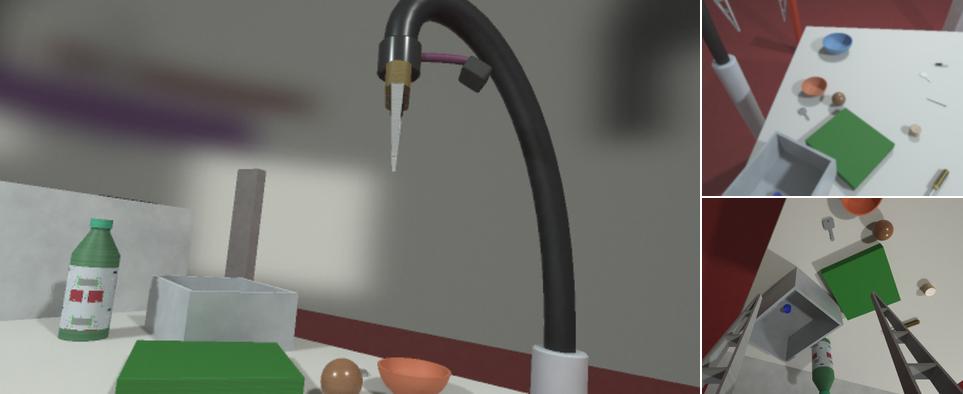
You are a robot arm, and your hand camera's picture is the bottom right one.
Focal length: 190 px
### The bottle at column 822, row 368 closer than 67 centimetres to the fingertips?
Yep.

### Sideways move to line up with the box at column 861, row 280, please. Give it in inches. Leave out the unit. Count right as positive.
5

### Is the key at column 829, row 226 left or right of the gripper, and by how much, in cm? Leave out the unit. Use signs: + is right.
3

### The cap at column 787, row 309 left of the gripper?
Yep.

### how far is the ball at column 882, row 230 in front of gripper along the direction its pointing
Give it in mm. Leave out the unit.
254

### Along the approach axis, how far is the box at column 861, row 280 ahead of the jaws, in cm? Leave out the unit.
27

